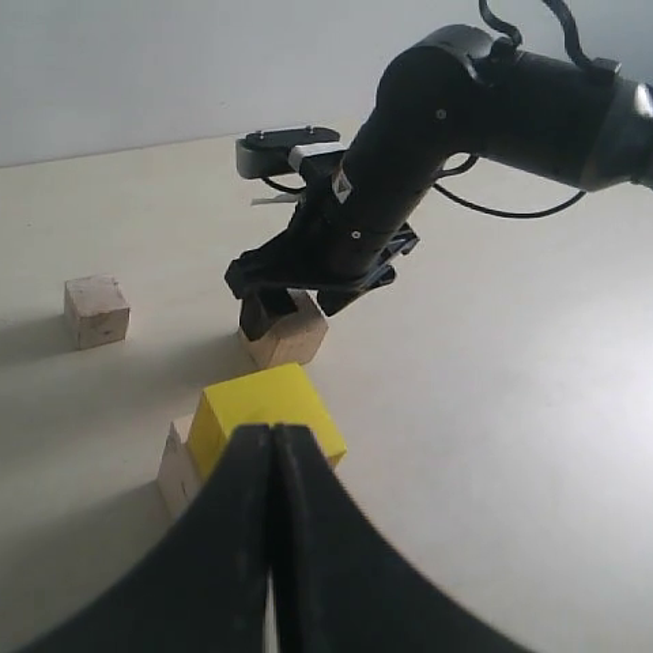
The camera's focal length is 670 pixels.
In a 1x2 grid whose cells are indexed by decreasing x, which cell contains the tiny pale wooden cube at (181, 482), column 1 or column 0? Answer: column 1
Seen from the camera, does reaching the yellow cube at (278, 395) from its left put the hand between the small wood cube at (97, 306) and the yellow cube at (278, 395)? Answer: yes
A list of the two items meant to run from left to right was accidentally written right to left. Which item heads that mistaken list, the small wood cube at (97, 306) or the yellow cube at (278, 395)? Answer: the yellow cube
